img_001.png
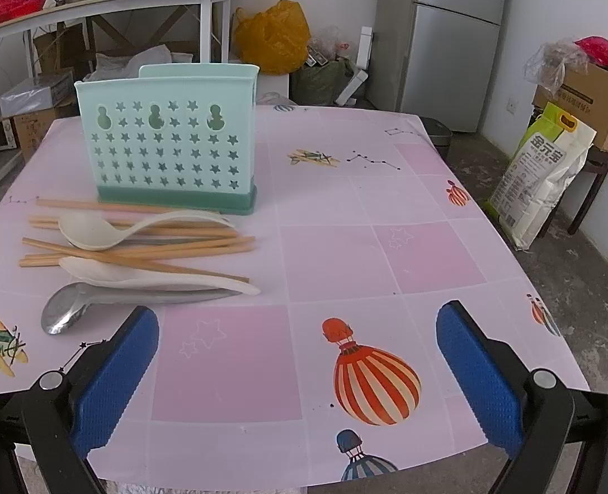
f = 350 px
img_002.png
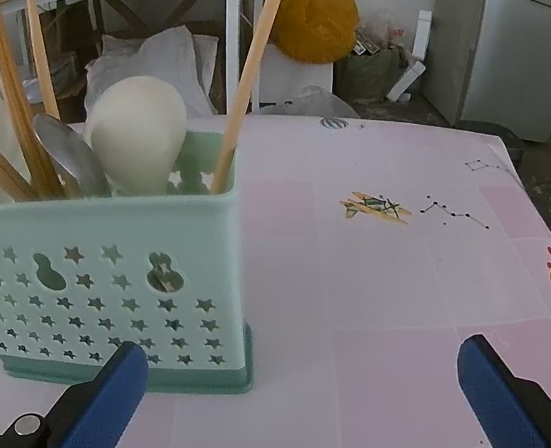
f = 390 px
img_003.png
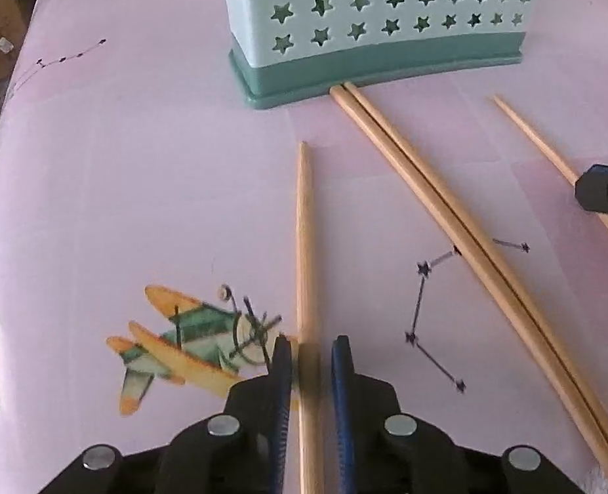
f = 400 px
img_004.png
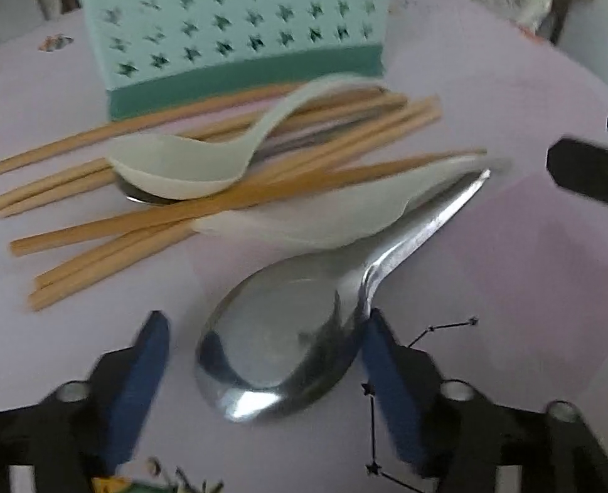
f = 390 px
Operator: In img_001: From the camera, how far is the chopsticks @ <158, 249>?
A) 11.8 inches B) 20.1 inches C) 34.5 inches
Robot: A
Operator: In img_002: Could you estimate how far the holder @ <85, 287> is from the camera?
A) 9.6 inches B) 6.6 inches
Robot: B
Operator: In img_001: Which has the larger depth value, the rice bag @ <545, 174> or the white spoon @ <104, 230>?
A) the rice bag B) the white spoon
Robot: A
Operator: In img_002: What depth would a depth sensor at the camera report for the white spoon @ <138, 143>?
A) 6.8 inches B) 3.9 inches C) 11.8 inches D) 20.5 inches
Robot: A
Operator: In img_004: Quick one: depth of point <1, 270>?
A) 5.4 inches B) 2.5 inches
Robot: A
